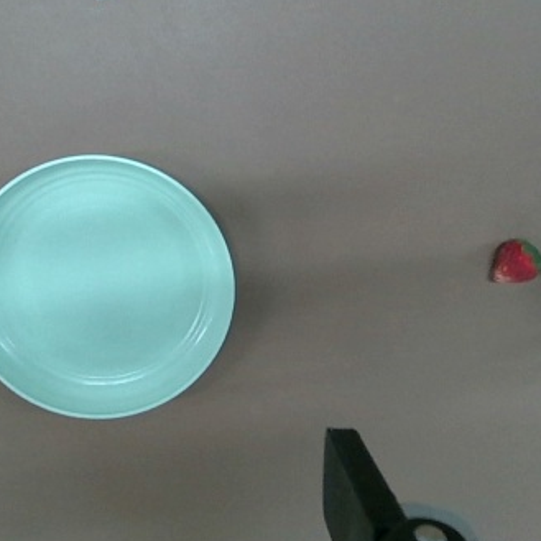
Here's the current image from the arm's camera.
Gripper needs to go left or right to reach the loose berry at (517,263)?
(1) left
(2) right
-> (2)
Would moving the gripper 20cm in its pointing direction leave it still before the plate at (97,286)?
(1) No
(2) Yes
-> (2)
I'm aiming for the plate at (97,286): left or right from here?
(1) right
(2) left
-> (2)
Along the gripper's pointing direction, how far is the fingertip plane from the loose berry at (517,263)?
(1) 12.2cm
(2) 19.3cm
(3) 30.6cm
(4) 48.4cm
-> (3)
